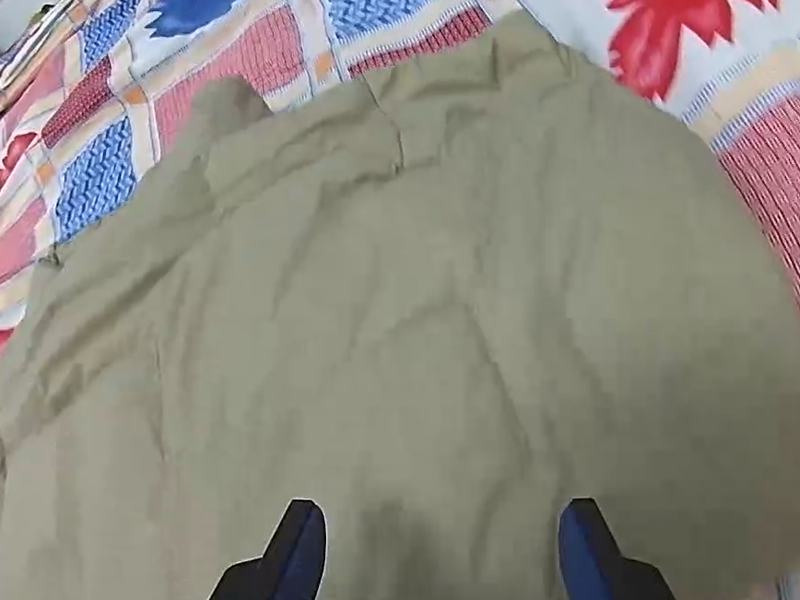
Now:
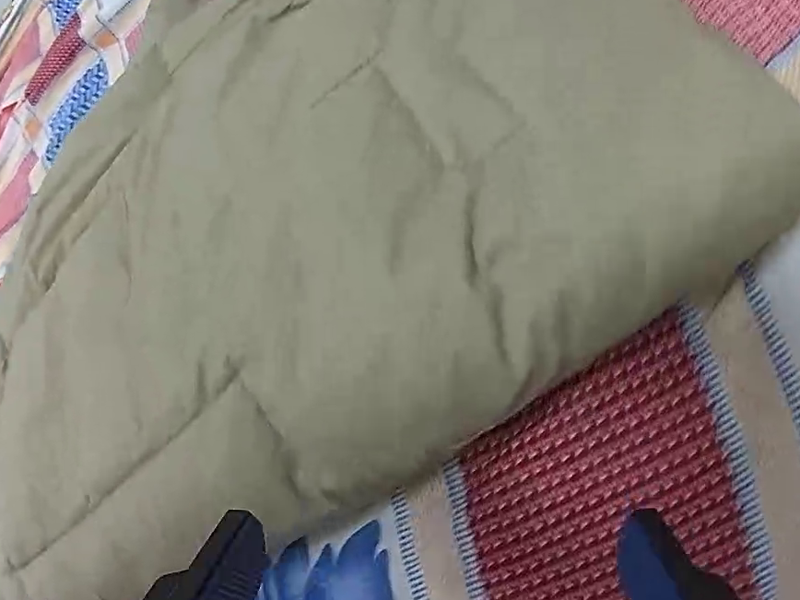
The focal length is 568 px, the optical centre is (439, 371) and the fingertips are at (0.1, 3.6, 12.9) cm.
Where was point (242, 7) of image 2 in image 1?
[304, 143]
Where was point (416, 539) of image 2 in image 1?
out of view
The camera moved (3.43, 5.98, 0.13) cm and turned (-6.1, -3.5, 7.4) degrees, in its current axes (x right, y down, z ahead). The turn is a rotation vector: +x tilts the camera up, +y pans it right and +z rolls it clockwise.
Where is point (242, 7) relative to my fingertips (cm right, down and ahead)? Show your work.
Same point in image 1: (304, 143)
Lens distortion: too large to triangulate
Estimated depth ≈ 21.8 cm
Right of the camera ≈ -9.4 cm
Down from the camera ≈ -17.4 cm
From the fingertips = (right, down, depth) - fingertips = (-9.4, -17.4, 21.8) - (0.1, 3.6, 12.9) = (-9.5, -21.0, 8.9) cm
If I closed now, would that point be between the fingertips? no
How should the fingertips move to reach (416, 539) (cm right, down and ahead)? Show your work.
Same point in image 1: out of view, so can't triangulate
Estimated depth ≈ 20.1 cm
Right of the camera ≈ -0.9 cm
Down from the camera ≈ 6.1 cm
From the fingertips = (right, down, depth) - fingertips = (-0.9, 6.1, 20.1) - (0.1, 3.6, 12.9) = (-1.0, 2.5, 7.2) cm
If I closed now, would that point be between the fingertips? no
